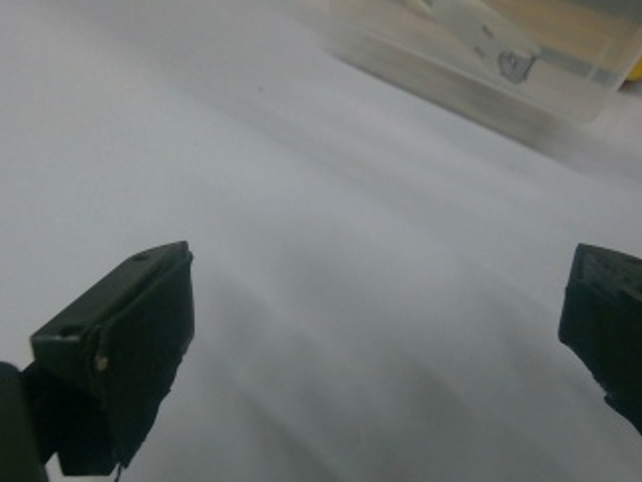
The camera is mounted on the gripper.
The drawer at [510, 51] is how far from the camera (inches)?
around 6.0 inches
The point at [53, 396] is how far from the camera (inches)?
around 2.5 inches
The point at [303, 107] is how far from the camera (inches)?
around 7.5 inches
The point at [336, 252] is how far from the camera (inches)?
around 5.8 inches
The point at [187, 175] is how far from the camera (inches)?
around 6.5 inches
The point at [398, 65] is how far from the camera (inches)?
around 8.3 inches
